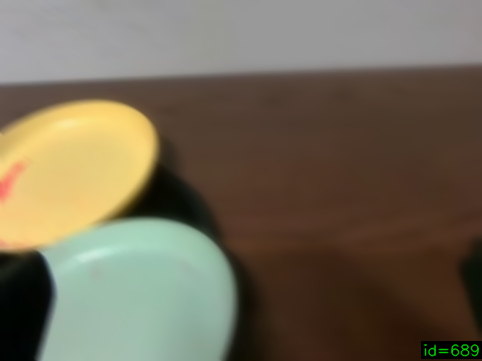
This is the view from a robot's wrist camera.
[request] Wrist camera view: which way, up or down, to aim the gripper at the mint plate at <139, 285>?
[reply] Down
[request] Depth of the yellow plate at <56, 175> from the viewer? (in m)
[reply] 0.399 m
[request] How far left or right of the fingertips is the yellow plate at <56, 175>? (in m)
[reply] 0.183 m to the left
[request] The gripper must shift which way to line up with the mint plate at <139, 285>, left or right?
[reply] Left
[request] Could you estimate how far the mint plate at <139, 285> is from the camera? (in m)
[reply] 0.288 m
